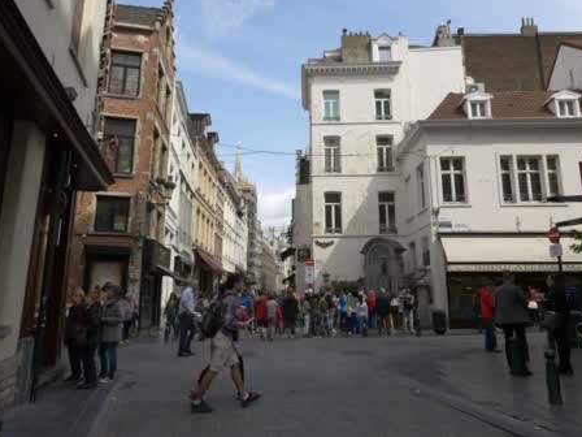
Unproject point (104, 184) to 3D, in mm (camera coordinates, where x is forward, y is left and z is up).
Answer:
(9529, 3887, 718)

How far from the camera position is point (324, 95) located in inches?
1097

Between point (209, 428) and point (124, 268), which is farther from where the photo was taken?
point (124, 268)

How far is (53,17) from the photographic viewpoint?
646cm

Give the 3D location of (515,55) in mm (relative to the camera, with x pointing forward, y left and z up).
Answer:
(36187, -17515, 12753)

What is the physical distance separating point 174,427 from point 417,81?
1062 inches

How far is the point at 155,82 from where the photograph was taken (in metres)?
20.4

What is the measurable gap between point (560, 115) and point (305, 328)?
16.2 metres

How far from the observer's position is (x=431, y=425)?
4.97m

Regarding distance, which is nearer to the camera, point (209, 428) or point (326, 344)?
point (209, 428)

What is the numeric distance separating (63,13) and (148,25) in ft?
50.0

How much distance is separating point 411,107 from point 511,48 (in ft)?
49.6

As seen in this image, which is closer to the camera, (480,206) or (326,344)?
(326,344)

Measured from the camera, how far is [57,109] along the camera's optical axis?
582cm

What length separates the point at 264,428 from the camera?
4897mm

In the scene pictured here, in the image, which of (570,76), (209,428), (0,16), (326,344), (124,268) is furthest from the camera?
(570,76)

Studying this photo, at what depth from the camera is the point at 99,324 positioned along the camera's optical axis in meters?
7.35

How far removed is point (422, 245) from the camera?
22.9 meters

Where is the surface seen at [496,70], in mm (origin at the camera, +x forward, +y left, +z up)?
(35699, -15883, 11384)

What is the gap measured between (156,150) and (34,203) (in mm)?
15159

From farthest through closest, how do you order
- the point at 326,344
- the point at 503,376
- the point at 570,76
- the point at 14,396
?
the point at 570,76 > the point at 326,344 > the point at 503,376 > the point at 14,396

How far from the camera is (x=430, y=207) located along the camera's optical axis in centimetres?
2194

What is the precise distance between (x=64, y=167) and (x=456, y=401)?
6.50 metres
